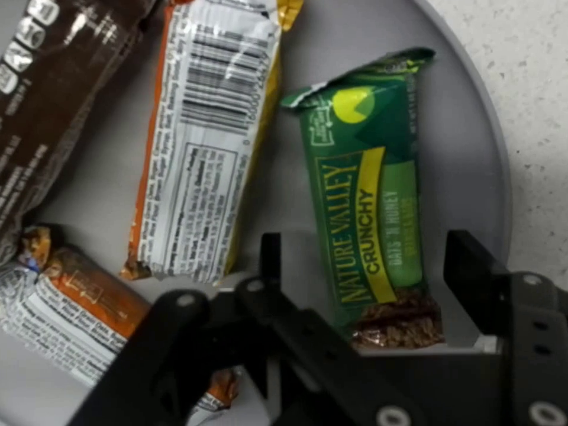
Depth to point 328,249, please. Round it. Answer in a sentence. The distance between the lens and point 328,249 is 17cm.
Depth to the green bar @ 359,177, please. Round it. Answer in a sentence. The distance between the lens and the green bar @ 359,177 is 16cm.
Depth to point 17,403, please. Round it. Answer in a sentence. The distance between the lens and point 17,403 is 22cm.
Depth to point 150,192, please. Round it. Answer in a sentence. The distance between the lens and point 150,192 is 15cm.
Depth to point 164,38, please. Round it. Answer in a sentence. The distance between the lens and point 164,38 is 14cm.
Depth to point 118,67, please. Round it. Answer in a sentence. The distance between the lens and point 118,67 is 15cm.
